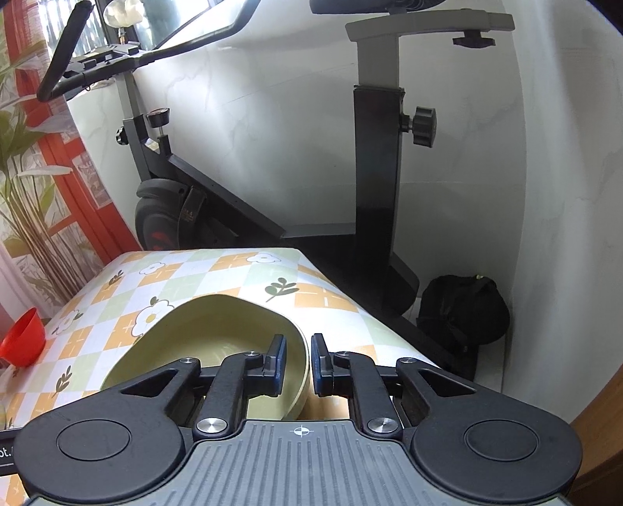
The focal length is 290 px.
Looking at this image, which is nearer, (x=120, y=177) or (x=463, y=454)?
(x=463, y=454)

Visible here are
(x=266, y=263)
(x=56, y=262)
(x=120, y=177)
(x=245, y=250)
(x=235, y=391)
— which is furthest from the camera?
(x=120, y=177)

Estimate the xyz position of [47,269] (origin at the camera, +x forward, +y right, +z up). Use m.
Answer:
(0.494, -0.585, 0.004)

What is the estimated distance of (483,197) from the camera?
54.5 centimetres

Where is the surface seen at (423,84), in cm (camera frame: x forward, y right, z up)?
(46.7, 25.8, 38.4)

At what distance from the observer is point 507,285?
2.074 ft

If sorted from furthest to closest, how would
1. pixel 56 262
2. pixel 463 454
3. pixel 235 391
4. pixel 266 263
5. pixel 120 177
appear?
pixel 120 177, pixel 56 262, pixel 266 263, pixel 235 391, pixel 463 454

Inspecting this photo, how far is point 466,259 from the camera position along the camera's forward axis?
0.664 meters

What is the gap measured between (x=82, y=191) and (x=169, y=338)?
594 millimetres

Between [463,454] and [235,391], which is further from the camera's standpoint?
[235,391]

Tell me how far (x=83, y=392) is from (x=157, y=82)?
3.301ft

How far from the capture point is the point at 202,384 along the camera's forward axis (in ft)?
0.284

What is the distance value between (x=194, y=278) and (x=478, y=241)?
2.101 feet

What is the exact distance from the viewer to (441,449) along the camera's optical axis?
1.79 inches

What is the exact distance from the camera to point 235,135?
0.800 meters

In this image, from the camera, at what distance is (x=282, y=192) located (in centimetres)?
85.8

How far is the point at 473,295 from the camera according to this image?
24.50 inches

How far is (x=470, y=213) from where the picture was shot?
23.06 inches

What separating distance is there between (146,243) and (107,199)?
0.250 m

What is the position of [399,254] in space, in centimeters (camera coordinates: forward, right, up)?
(75.8, 27.7, 4.6)

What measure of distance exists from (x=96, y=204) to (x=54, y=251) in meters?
0.155

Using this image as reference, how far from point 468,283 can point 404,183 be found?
0.308 m

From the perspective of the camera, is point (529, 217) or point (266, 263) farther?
point (529, 217)
